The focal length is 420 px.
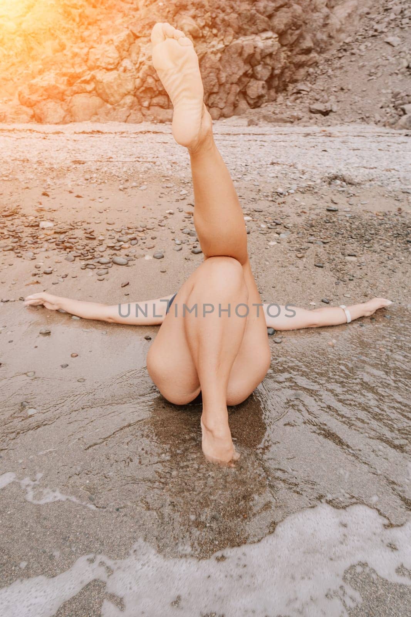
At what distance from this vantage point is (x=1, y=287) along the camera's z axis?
340 cm

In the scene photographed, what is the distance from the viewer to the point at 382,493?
1788mm

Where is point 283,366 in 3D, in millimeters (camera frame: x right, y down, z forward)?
(487, 360, 2615)

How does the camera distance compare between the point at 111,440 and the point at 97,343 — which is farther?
the point at 97,343

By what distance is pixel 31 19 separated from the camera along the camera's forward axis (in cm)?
1198

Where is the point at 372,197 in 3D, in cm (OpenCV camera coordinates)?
(207, -138, 520)

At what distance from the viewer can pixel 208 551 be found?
157 centimetres

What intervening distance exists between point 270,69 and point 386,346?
1246 cm

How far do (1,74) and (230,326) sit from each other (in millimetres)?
13474

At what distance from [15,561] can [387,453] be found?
1626 millimetres

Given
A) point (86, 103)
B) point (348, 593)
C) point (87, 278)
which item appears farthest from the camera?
point (86, 103)

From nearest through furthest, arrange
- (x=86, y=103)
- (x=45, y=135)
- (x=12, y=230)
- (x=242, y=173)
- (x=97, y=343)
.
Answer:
(x=97, y=343)
(x=12, y=230)
(x=242, y=173)
(x=45, y=135)
(x=86, y=103)

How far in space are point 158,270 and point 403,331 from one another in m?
2.02

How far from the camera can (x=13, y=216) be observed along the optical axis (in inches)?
179

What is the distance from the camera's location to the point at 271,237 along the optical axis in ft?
14.1

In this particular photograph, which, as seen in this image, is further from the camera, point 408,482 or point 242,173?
point 242,173

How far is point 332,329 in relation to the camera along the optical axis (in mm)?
2990

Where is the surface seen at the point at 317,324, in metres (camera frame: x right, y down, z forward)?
(0.80, 0.11, 2.97)

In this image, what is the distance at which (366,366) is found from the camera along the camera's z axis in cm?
259

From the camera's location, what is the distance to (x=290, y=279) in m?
3.67

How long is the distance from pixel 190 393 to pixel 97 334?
1074mm

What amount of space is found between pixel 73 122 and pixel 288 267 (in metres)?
9.69

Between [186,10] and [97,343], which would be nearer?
[97,343]
